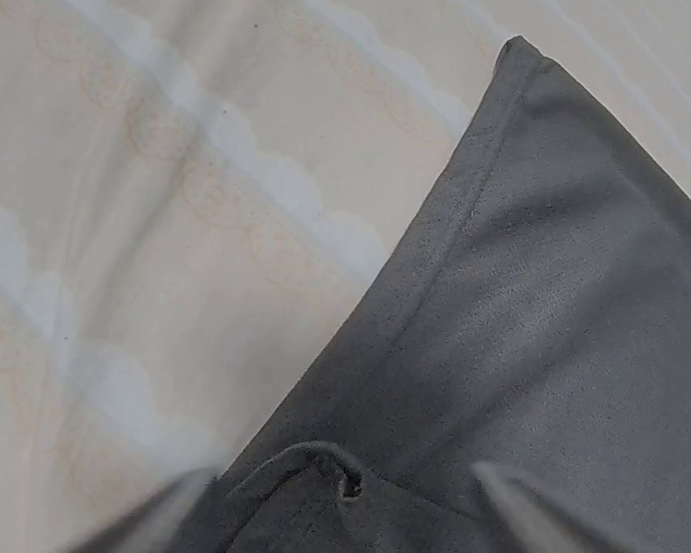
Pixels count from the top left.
[request] Of the point at (117, 343) and the point at (247, 164), which lies nearer to the camera?
[reply] point at (117, 343)
[request] Depth reading at the point at (551, 24)? Give it in centimetres. Digits only.
[reply] 22
[request] Tell me whether the point at (117, 261) is closer to the camera than the point at (656, 426).
[reply] yes
